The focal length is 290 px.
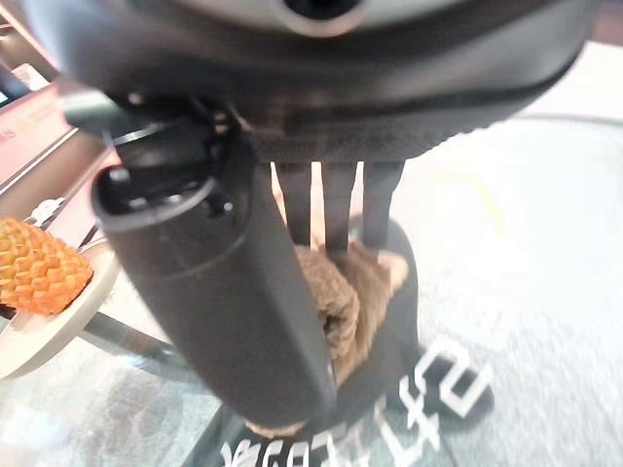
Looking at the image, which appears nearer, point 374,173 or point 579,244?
point 374,173

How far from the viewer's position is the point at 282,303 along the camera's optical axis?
67 millimetres

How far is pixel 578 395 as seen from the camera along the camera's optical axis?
1.137ft

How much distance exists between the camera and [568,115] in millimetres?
605

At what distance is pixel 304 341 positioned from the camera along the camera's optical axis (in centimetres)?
7.6

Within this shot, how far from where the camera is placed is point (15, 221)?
321 millimetres

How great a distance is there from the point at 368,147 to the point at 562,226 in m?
0.574

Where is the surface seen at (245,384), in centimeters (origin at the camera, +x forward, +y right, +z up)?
(7.9, -1.7, -3.8)

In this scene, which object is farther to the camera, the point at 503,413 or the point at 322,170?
the point at 503,413

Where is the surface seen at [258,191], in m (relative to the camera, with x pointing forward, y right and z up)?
(0.060, -0.011, 0.010)

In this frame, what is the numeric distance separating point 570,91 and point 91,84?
90.0cm

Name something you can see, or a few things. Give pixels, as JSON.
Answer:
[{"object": "bunched cloth", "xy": [340, 292]}]

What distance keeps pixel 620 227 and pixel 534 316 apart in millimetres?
190

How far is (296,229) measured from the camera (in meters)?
0.115

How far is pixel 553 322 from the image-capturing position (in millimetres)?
406

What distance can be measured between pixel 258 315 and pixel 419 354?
10.2cm

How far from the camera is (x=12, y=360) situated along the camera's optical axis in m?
0.303

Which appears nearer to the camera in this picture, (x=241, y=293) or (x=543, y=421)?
(x=241, y=293)
